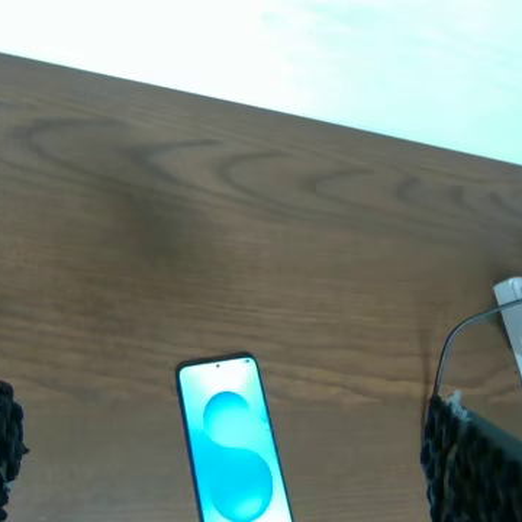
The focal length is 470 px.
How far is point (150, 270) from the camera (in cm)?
44.3
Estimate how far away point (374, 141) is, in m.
0.632
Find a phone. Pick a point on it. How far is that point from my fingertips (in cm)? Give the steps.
Where the fingertips would meet: pixel (222, 428), depth ≈ 9.5 cm
Phone: pixel (238, 477), depth ≈ 38.3 cm
Ahead = object depth - fingertip depth = 38.3 - 9.5 = 28.8 cm
Right of the fingertips ≈ 1.0 cm
Down from the fingertips ≈ 14.3 cm
Total distance = √(ahead² + right² + down²) = √(28.8² + 1.0² + 14.3²) = 32.2 cm
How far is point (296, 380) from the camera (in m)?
0.445
